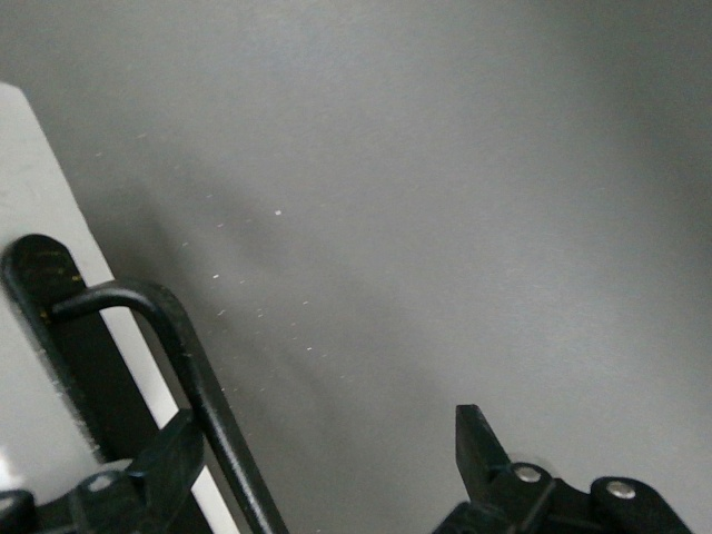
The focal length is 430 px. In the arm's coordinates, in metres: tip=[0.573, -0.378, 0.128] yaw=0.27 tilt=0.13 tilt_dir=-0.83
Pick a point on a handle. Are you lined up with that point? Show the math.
Handle: pixel (190, 361)
Going straight down, the gripper lands at: (332, 320)
Gap right in the image ≈ -0.042 m
Gap up in the image ≈ 0.041 m (measured parallel to the ground, though from here the point appears below the landing spot)
Image right, in the arm's axes = (cos(yaw), sin(yaw)) = (cos(0.27), sin(0.27)) = (0.964, 0.267)
Image up, in the arm's axes = (-sin(yaw), cos(yaw)) = (-0.267, 0.964)
Move = gap right * image right + gap up * image up = -0.042 * (0.964, 0.267) + 0.041 * (-0.267, 0.964) = (-0.051, 0.028) m
Goal = tip + move = (0.573, -0.378) + (-0.051, 0.028) = (0.522, -0.350) m
Length of the move = sqrt((-0.051)^2 + 0.028^2) = 0.058 m
Lined up (within 0.02 m)? 0.058 >= 0.02, so no
